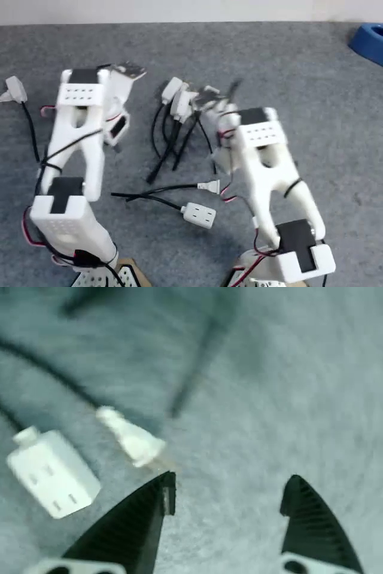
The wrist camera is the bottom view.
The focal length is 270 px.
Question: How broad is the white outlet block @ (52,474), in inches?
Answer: 1.5 inches

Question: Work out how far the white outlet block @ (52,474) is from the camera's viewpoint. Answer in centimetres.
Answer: 16.2 centimetres

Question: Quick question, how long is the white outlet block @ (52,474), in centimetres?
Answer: 5.9 centimetres

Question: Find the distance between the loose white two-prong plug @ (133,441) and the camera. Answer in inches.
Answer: 6.3 inches

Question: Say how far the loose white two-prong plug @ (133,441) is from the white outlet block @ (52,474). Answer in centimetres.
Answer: 5.2 centimetres

